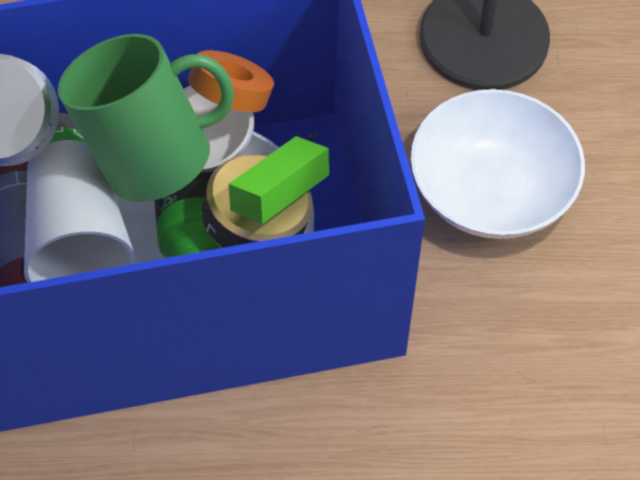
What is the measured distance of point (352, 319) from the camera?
1265 millimetres

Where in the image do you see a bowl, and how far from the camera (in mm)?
(497, 163), 1439 mm

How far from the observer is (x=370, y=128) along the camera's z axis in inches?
50.51

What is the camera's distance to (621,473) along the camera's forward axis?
1.291 m

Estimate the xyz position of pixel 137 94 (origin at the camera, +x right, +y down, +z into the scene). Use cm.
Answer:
(-13.3, -10.6, 116.0)

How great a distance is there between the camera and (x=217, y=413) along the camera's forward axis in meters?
1.313

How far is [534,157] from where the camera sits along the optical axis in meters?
1.437

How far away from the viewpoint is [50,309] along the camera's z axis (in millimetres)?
1149

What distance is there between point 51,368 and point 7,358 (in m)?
0.041

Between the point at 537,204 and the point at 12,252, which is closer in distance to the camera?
the point at 12,252

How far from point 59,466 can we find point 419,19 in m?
0.555

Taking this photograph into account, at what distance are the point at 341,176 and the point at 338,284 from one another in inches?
9.39

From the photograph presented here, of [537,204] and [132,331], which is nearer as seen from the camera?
[132,331]

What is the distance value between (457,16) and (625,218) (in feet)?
0.847

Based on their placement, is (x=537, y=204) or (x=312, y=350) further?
(x=537, y=204)

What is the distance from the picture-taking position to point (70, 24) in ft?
4.196

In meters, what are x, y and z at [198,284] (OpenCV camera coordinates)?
(-0.089, 0.033, 1.164)

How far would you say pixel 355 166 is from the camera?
1.396m
